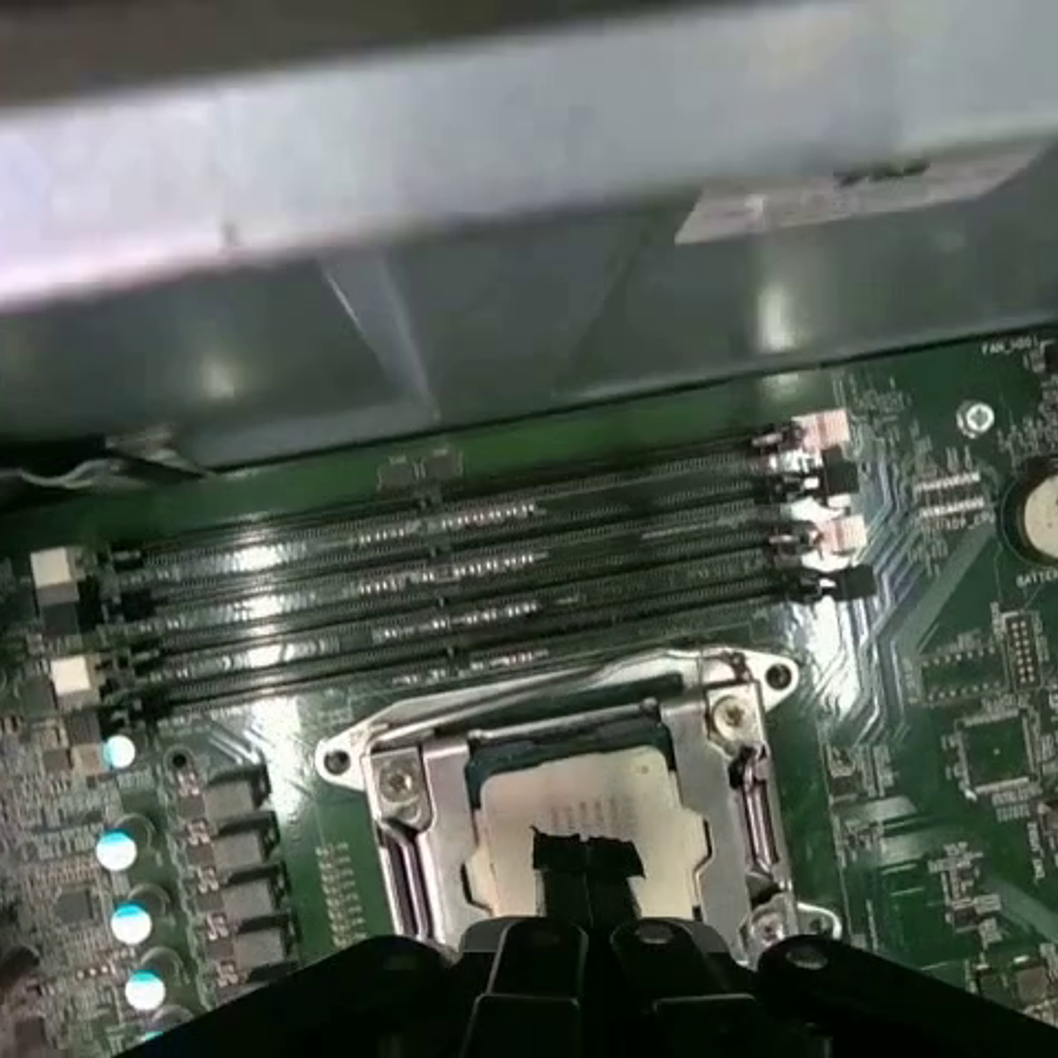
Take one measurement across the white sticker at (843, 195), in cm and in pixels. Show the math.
True size ≈ 3.0 cm
Edge pixels: (685, 220), (1023, 168)
Apparent size = √((1023 − 685)² + (220 − 168)²) = 342 px
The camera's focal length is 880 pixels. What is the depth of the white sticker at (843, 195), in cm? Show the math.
Distance from the camera = focal length × true size / apparent size = 880 × 3.0 / 342 = 7.7 cm
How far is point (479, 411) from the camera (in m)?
0.169
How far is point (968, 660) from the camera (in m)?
0.191
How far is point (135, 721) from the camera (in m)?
0.168
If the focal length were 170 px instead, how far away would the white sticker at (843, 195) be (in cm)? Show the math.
Distance from the camera = focal length × true size / apparent size = 170 × 3.0 / 342 = 1.5 cm
